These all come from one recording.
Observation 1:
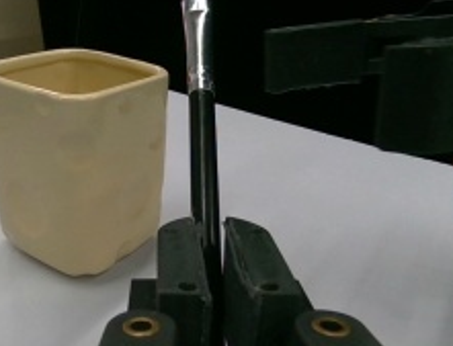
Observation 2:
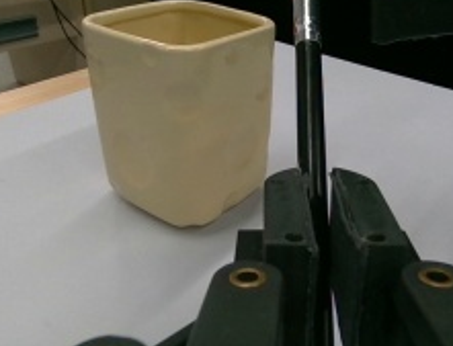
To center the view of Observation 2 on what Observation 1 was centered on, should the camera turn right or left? right
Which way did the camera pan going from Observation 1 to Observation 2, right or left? left
